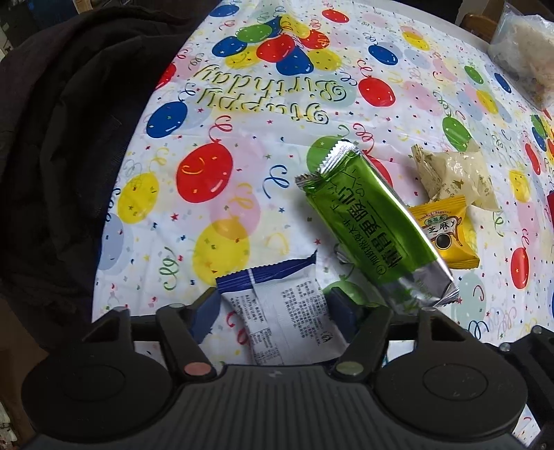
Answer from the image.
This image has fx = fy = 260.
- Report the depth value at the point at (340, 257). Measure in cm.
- Around 17.4 centimetres
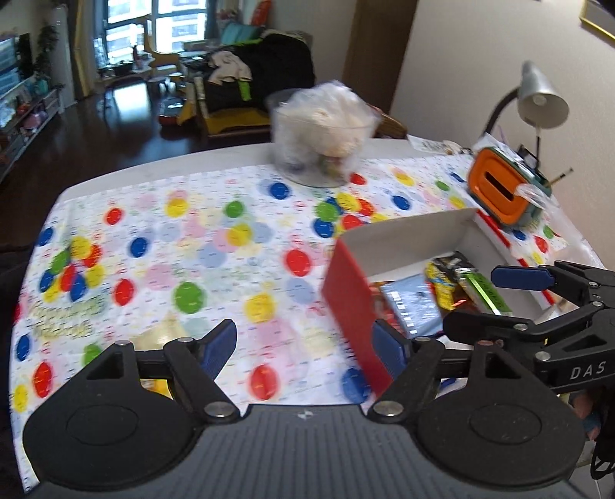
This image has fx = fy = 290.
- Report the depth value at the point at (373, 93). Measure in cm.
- Around 222.1 centimetres
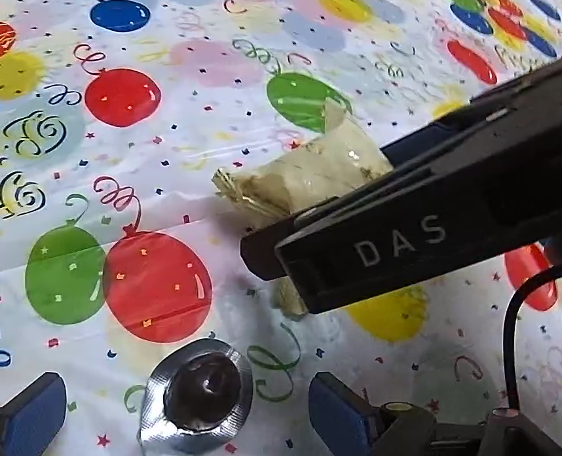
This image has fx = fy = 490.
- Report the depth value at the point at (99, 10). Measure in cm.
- Around 29.3 centimetres
